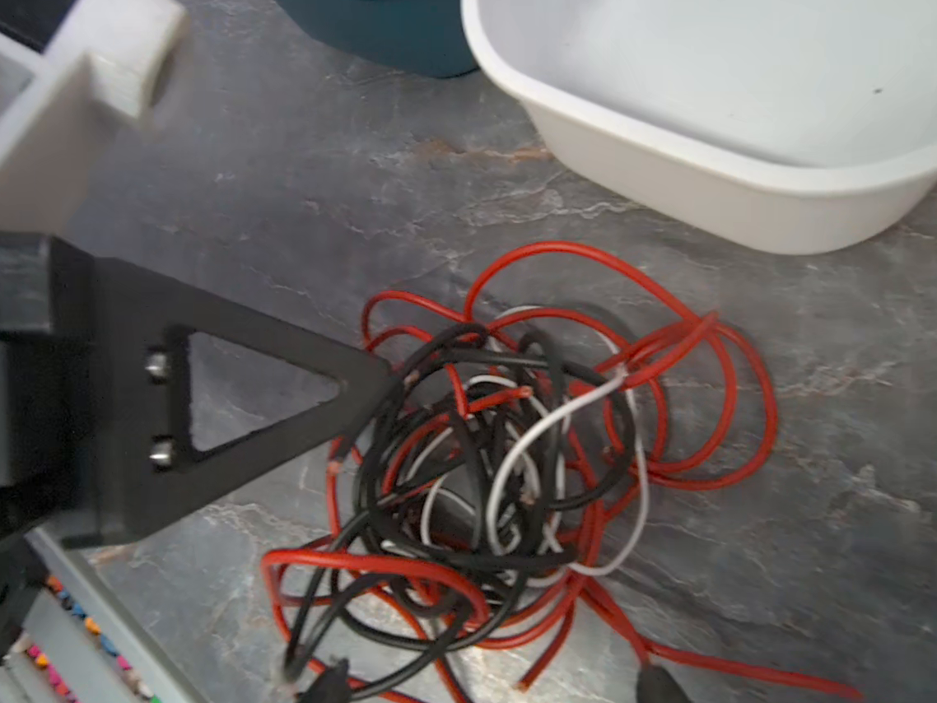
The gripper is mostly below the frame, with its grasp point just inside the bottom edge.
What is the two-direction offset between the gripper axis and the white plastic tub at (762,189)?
Slide 2.7 in to the right and 2.6 in up.
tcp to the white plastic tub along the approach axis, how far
Roughly 3.1 in.
